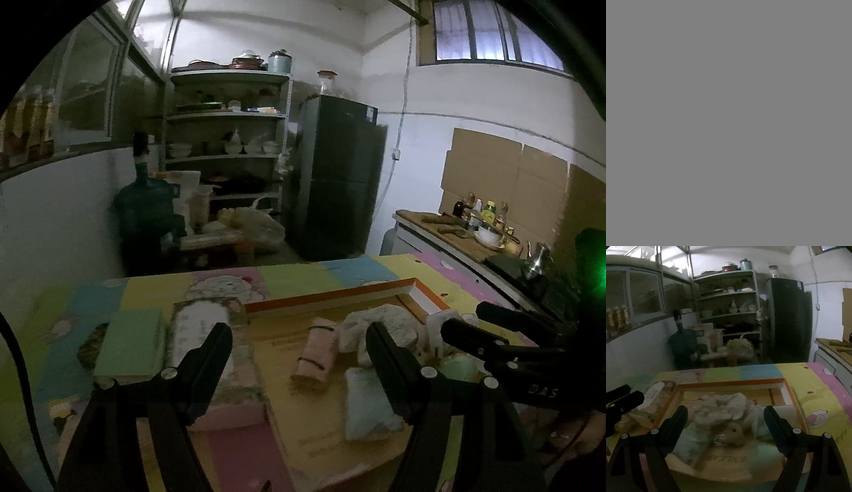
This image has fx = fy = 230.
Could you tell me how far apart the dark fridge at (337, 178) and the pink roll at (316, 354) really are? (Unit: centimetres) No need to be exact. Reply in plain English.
Looks like 184 cm.
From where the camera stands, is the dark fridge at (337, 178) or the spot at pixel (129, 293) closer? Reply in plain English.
It's the spot at pixel (129, 293).
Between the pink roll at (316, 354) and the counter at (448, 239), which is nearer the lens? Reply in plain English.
The nearer one is the pink roll.
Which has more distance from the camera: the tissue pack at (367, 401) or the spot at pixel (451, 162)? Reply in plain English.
The spot at pixel (451, 162), I'd say.
